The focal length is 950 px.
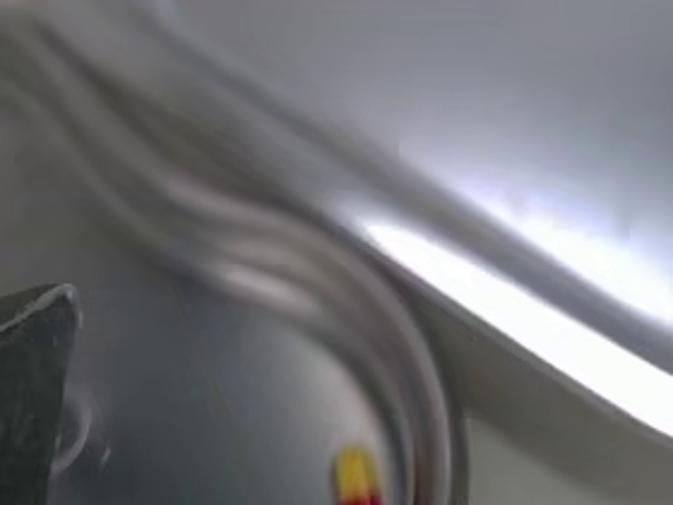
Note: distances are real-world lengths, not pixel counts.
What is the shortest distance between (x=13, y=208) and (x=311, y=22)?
81mm

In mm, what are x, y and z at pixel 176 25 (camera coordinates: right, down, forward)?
(-38, -54, 222)

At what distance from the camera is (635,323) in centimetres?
19.4

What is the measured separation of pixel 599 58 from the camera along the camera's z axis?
22.1cm

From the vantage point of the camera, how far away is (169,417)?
7.50 inches

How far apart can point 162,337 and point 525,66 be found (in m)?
0.104

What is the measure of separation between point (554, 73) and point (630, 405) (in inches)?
3.51

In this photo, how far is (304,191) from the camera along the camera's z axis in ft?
0.598

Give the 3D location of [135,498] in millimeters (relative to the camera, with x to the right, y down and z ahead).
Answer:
(-39, 48, 184)

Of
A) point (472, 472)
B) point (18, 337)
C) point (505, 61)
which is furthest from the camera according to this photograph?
point (505, 61)

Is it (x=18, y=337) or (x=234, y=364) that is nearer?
(x=18, y=337)

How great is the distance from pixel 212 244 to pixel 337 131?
0.038 metres

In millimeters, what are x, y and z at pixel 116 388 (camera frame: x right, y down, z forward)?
(-45, 27, 193)

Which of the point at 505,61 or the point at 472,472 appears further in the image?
the point at 505,61

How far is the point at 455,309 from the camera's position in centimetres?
17.2

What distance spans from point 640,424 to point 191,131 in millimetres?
100

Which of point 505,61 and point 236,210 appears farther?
point 505,61

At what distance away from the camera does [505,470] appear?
0.187 m

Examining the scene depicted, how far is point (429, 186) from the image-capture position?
0.682 feet

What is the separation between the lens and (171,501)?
7.24 inches

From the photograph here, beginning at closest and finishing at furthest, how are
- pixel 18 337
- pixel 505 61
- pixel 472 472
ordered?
1. pixel 18 337
2. pixel 472 472
3. pixel 505 61

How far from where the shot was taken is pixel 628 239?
0.203 meters

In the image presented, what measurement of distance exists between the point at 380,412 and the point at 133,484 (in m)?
0.050
